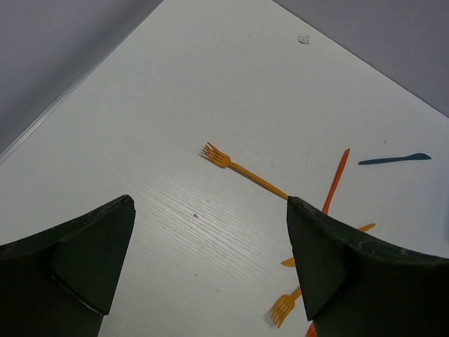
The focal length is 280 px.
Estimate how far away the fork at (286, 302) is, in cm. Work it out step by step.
Physical size ≈ 5.6 cm
Opposite edges: (273, 321), (296, 288)
Apparent size = sqrt((296 - 273)^2 + (321 - 288)^2) = 40 px
Depth = focal length * physical size / apparent size = 280 * 5.6 / 40 = 39.2 cm
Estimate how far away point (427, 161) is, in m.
0.553
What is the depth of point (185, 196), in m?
0.399
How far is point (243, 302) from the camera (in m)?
0.372
